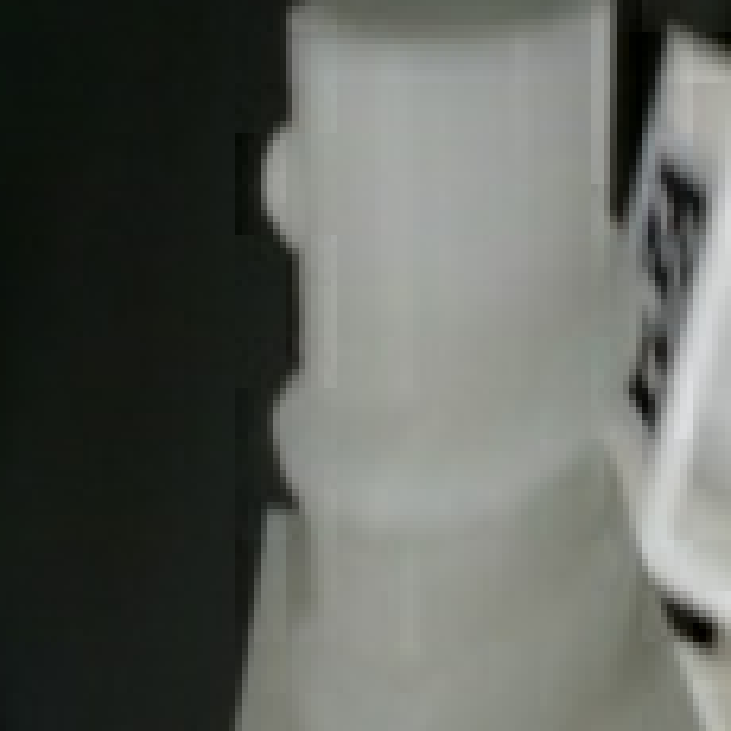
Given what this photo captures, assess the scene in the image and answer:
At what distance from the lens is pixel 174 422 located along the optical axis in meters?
0.17

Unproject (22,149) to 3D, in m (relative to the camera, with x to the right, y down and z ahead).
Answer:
(-0.053, -0.019, 0.158)

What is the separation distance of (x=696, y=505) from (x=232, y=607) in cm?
7.8

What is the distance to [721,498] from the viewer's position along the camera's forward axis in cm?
17.0

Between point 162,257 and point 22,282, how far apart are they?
22 mm

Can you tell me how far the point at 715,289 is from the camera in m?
0.14

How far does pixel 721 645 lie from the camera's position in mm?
172

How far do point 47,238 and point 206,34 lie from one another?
0.03 meters

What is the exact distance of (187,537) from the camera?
0.17 metres

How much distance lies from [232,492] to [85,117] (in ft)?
0.13

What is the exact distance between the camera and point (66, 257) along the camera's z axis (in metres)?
0.16

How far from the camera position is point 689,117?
0.491ft

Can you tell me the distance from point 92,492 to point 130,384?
0.041 feet

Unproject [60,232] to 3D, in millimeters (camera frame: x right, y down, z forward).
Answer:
(-48, -12, 160)

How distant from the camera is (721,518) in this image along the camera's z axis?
0.16 meters

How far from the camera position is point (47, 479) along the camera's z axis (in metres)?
0.17

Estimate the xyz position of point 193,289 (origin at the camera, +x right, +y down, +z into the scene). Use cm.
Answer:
(-2.8, -0.7, 16.2)
